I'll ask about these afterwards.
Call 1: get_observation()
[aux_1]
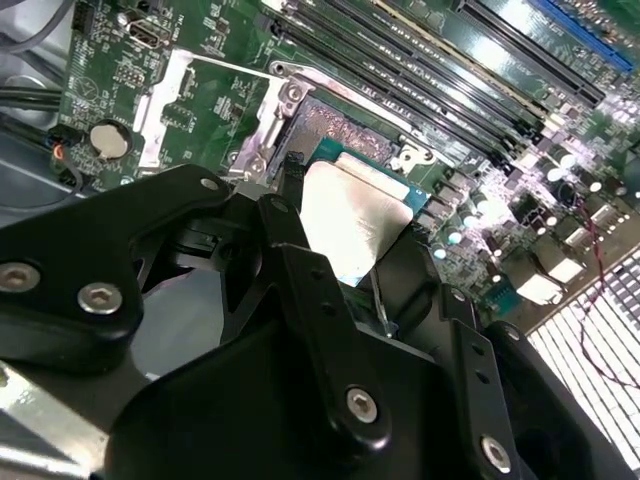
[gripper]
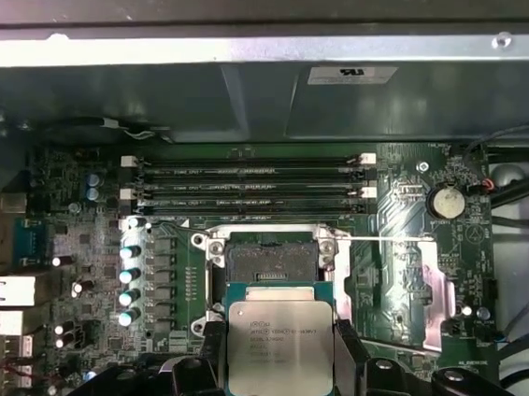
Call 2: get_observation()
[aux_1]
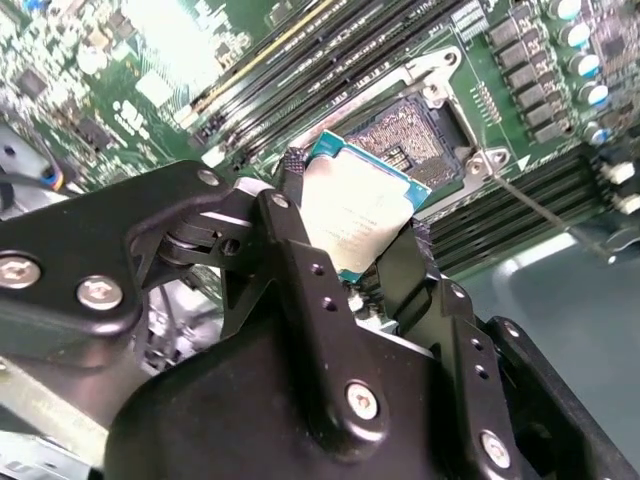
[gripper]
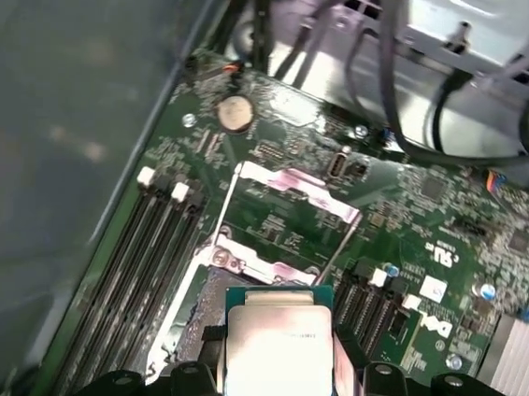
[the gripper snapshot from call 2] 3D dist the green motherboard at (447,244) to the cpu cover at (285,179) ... 10.0 cm
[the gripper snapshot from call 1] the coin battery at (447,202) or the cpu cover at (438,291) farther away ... the coin battery
